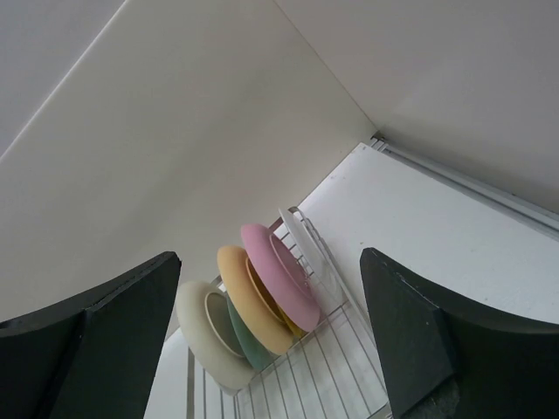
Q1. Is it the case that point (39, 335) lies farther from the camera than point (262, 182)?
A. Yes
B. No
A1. B

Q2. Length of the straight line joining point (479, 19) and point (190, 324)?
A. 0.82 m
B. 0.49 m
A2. B

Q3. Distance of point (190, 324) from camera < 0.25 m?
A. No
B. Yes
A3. A

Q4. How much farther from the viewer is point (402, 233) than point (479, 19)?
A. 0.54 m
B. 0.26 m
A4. B

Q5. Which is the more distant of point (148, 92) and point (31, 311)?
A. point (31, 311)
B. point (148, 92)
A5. A

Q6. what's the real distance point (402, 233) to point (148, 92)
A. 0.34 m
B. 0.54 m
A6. B

